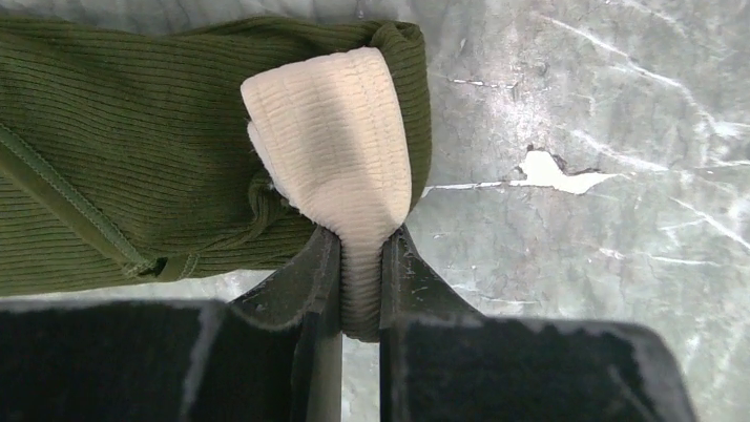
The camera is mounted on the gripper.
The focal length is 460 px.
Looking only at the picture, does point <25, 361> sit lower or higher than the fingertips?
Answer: lower
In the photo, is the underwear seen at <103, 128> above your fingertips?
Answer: yes
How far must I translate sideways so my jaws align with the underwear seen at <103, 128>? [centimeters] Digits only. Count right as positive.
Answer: -7.5
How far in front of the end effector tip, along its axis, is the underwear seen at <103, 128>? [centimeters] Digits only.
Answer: 0.9
